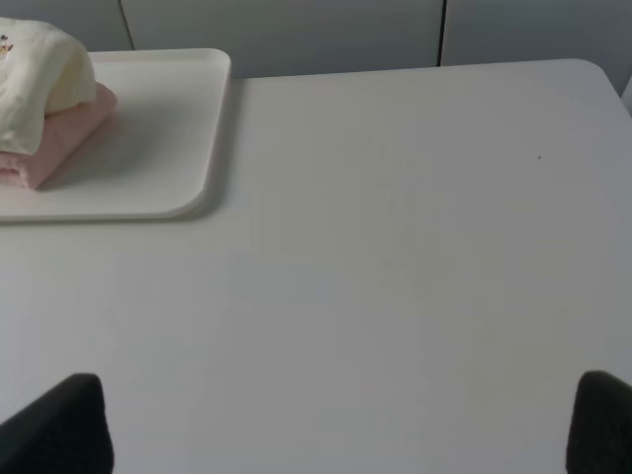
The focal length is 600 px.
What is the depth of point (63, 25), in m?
0.723
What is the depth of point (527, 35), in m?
0.707
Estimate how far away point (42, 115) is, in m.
0.530
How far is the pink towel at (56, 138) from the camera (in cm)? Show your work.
Actual span ≈ 3.9 cm
Endpoints: (44, 122), (69, 154)
Apparent span = √((69 - 44)² + (154 - 122)²) = 41 px
Distance from the camera = focal length × actual span / apparent span = 600 × 3.9 / 41 = 57.1 cm
